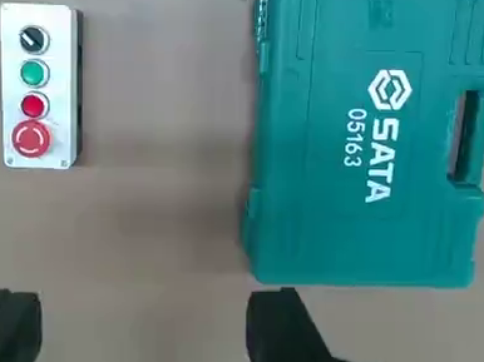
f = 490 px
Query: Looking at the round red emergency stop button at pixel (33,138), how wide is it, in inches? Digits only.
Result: 1.5
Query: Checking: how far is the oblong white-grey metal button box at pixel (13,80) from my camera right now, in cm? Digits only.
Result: 49.5
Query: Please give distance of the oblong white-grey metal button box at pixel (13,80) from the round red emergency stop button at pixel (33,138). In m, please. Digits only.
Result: 0.063
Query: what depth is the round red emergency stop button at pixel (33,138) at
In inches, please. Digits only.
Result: 19.3
